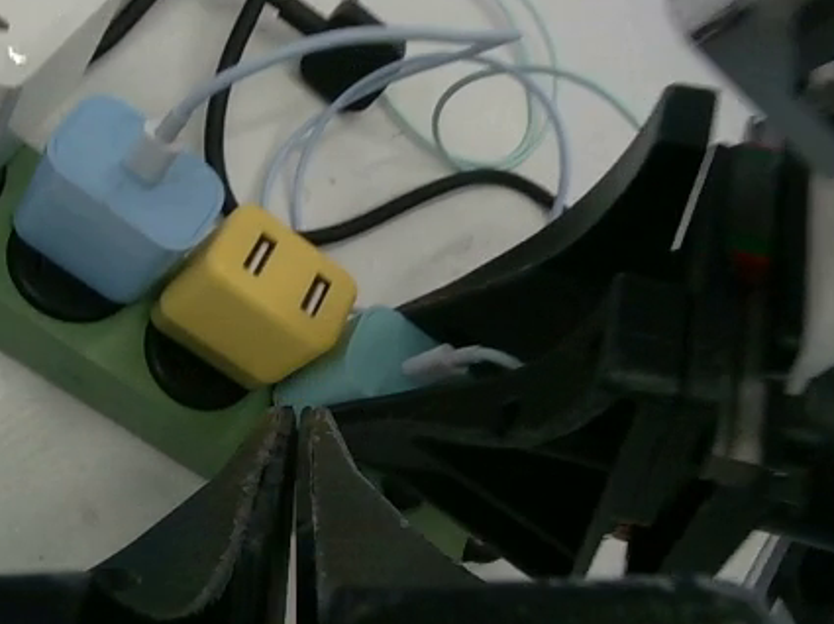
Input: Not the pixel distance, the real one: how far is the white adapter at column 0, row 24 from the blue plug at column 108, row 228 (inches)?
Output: Roughly 2 in.
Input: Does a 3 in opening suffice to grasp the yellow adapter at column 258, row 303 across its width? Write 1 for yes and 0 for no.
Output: 1
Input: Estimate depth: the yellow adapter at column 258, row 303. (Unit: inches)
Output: Roughly 7 in.
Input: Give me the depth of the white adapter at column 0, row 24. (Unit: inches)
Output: Roughly 6 in.
